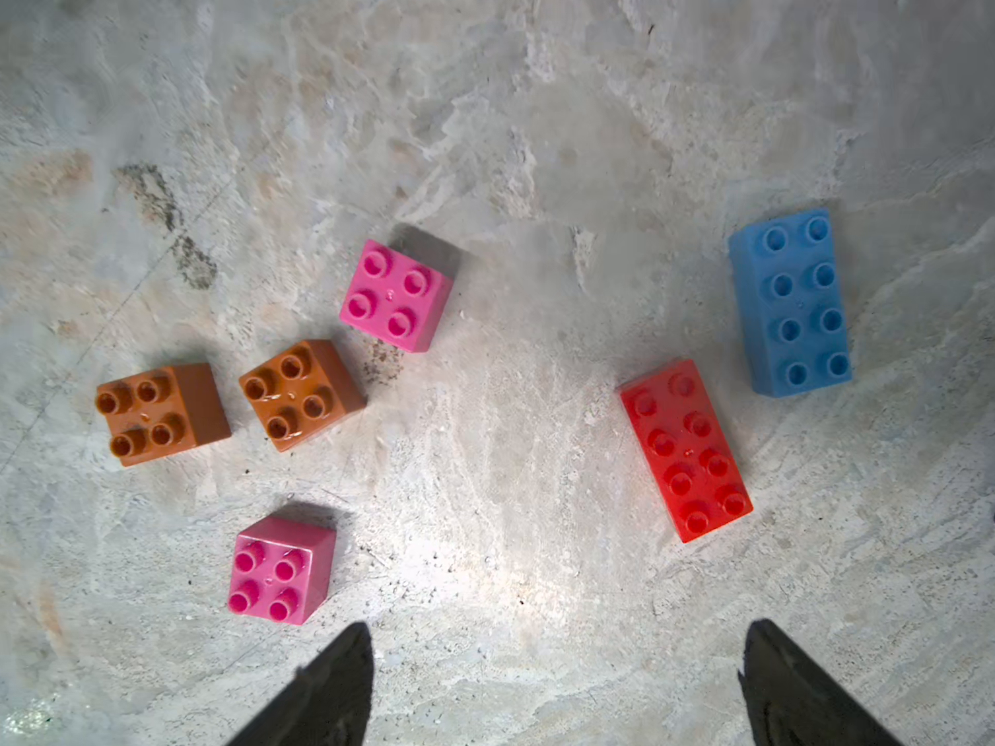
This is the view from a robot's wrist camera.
Does the TCP fall short of the red oblong brick at pixel (684, 448) after 6.8 cm along its heading?
Answer: yes
